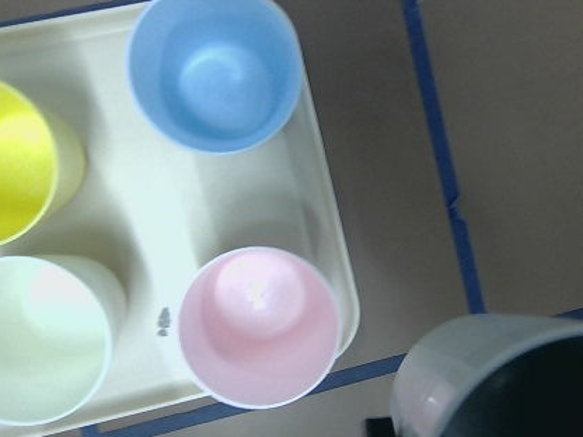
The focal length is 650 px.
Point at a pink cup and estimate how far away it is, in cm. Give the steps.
Pixel: (258, 325)
Edges: (188, 366), (330, 288)
Apparent size = sqrt((330 - 188)^2 + (366 - 288)^2) = 162 px
True size ≈ 8.1 cm
Distance from the camera = focal length * true size / apparent size = 650 * 8.1 / 162 = 32.5 cm
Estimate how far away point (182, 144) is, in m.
0.303
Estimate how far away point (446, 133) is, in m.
0.394
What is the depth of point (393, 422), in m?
0.158
